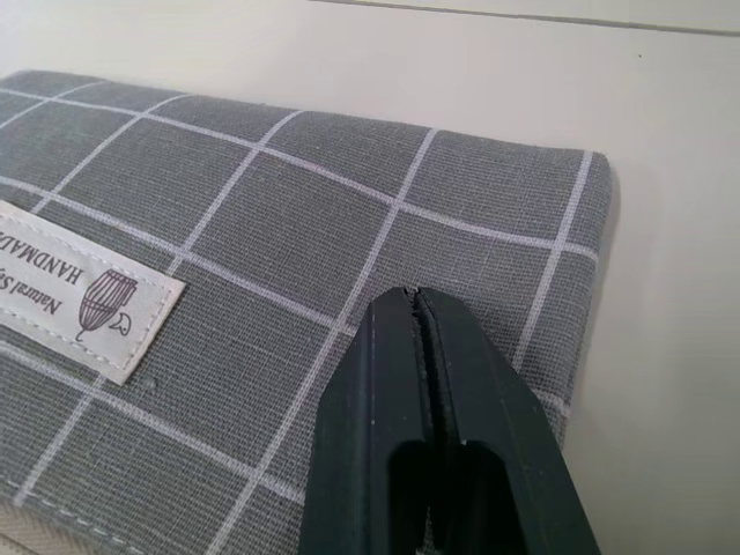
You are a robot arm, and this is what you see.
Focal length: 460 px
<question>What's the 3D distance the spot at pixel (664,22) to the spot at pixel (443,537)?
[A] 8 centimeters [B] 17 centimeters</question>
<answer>[B]</answer>
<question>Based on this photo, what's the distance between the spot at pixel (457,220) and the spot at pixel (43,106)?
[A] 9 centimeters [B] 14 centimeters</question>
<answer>[B]</answer>
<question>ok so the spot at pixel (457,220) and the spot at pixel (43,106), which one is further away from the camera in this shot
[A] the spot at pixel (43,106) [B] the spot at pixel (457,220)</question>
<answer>[A]</answer>
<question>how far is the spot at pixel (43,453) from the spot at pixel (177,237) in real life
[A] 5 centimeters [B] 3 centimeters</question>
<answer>[A]</answer>
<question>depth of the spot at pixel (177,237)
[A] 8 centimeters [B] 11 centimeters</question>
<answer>[B]</answer>
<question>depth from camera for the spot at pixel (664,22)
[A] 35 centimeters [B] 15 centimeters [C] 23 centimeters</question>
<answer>[B]</answer>
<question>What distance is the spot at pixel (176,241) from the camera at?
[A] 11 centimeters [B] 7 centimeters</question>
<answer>[A]</answer>
